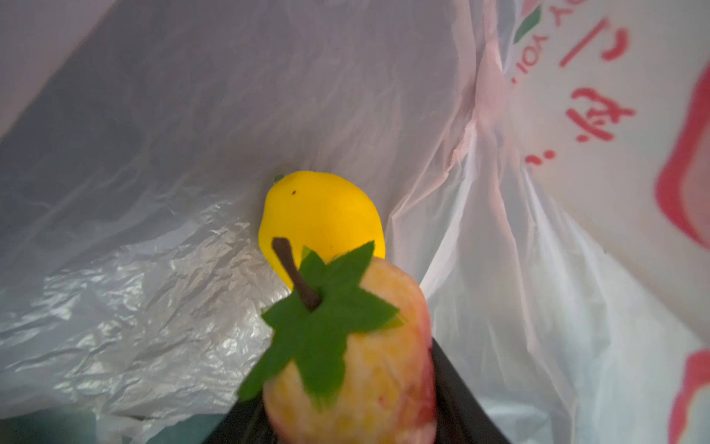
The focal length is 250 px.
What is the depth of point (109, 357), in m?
0.12
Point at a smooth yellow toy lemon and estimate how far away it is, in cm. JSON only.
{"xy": [319, 211], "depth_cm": 12.6}
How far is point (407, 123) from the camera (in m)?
0.19
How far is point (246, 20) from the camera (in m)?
0.12
